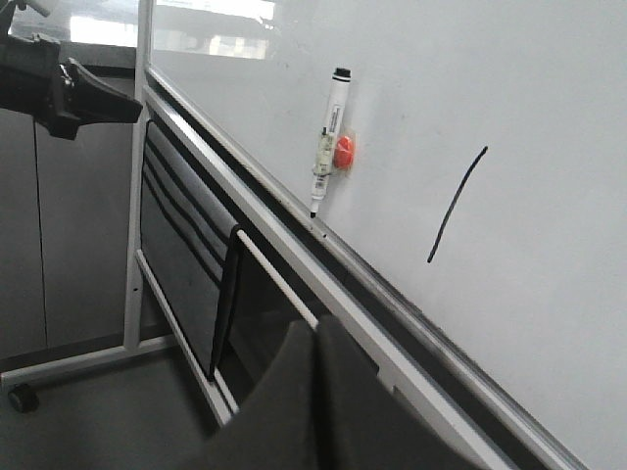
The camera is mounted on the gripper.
Along the optical axis, what's the offset from the spot at pixel (481, 170) to the spot at pixel (267, 137)?
23.3 centimetres

How far is the spot at pixel (481, 170) located from the spot at pixel (299, 268)?
24.7 centimetres

From the camera's point of view, which is nearer: the spot at pixel (583, 34) or the spot at pixel (56, 365)?
the spot at pixel (583, 34)

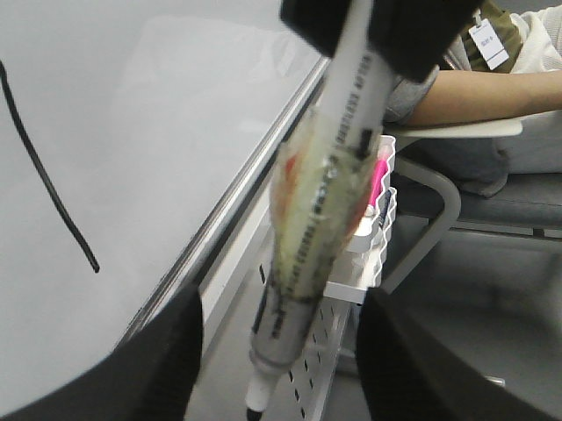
How far is the spot at pixel (205, 39) located from the spot at pixel (237, 267)?
16.3 centimetres

From the camera's point of view, which is nearer: the spot at pixel (100, 232) or the spot at pixel (237, 267)?
the spot at pixel (100, 232)

